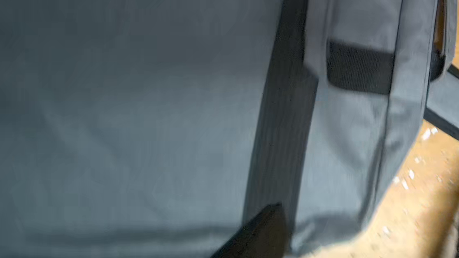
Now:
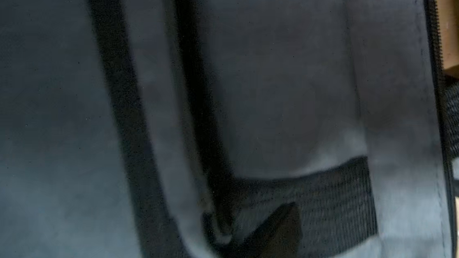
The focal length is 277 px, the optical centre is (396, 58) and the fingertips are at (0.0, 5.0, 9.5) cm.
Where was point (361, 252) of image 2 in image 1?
[378, 102]
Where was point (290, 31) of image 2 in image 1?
out of view
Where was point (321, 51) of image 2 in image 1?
out of view
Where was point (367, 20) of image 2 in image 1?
out of view
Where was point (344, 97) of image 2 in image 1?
[393, 18]
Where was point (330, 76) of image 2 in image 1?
[391, 6]
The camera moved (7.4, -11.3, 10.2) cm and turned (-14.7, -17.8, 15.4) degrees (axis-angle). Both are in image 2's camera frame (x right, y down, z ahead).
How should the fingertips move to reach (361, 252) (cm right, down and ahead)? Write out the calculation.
In image 1: (378, 102)
Lens distortion: small
Corrected for the turn = (378, 102) rotated by (14.7, 17.8, -15.4) degrees = (468, 22)
Shift in y = 22 − 252 = -230 px
Pixels from centre = 22 − 58 = -36 px
Depth = (focal length × move down − pixels from centre × move ahead) / shift = (277 × (-11.3) − (-36) × 10.2) / (-230) = (-3130.1 − (-367.2)) / (-230) = -2762.9 / (-230) = 12.0 cm
Right of the camera ≈ -1.6 cm
Down from the camera ≈ 7.9 cm
From the fingertips = (right, down, depth) − fingertips = (-1.6, 7.9, 12.0) − (0.0, 5.0, 9.5) = (-1.6, 2.9, 2.5) cm
Would closing now pinch that exact spot? no
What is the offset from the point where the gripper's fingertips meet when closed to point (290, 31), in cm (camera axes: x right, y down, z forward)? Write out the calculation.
In image 1: out of view, so can't triangulate
Depth by eye ≈ 11.1 cm
Right of the camera = (x − centre x) × depth / focal length = (290 − 396) × 11.1 / 277 = -4.2 cm
Down from the camera = (y − centre y) × depth / focal length = (31 − 58) × 11.1 / 277 = -1.1 cm
From the fingertips = (right, down, depth) − fingertips = (-4.2, -1.1, 11.1) − (0.0, 5.0, 9.5) = (-4.2, -6.1, 1.6) cm
Would closing now pinch that exact spot? no
